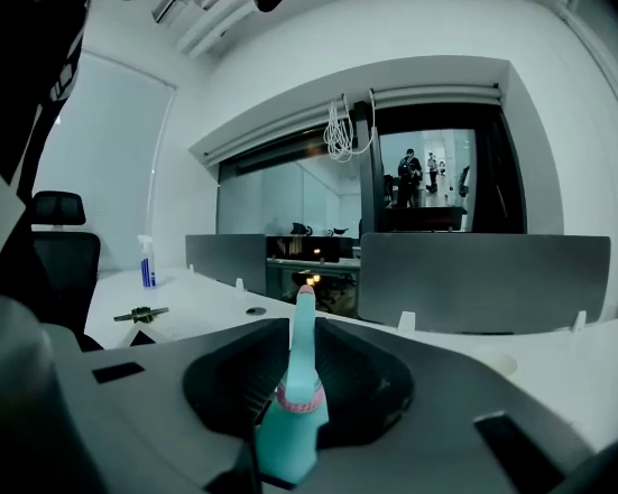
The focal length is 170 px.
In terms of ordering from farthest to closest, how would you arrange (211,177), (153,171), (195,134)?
(211,177) > (195,134) > (153,171)

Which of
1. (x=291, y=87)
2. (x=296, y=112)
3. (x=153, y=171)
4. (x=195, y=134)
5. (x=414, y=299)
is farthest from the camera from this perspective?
(x=195, y=134)

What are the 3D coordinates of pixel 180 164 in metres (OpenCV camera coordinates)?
(-1.068, -0.677, 1.097)

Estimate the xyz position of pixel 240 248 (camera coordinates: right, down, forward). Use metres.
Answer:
(-0.290, 0.007, 0.689)

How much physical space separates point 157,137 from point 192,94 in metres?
0.559

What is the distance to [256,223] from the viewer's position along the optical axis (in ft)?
5.140

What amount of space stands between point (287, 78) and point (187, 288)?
119.6 cm

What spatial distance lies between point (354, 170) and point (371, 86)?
52.4cm

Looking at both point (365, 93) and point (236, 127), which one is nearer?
point (365, 93)

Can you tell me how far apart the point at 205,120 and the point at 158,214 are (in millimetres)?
839

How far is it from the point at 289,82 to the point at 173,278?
4.133 ft

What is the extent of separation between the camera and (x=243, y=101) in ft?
2.682

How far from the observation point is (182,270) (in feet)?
3.319

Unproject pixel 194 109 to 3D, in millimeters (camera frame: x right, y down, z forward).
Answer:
(-1035, -1242, 1072)

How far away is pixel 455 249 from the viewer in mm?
320

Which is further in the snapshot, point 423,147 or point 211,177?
point 211,177

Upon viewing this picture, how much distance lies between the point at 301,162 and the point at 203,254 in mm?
989

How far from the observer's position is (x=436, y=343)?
0.315 metres

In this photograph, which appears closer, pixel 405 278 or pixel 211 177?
pixel 405 278

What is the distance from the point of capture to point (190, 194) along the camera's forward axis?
1.221 meters

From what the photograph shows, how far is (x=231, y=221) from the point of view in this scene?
1558 mm

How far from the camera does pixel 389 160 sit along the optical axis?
959 mm

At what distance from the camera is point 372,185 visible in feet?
2.496
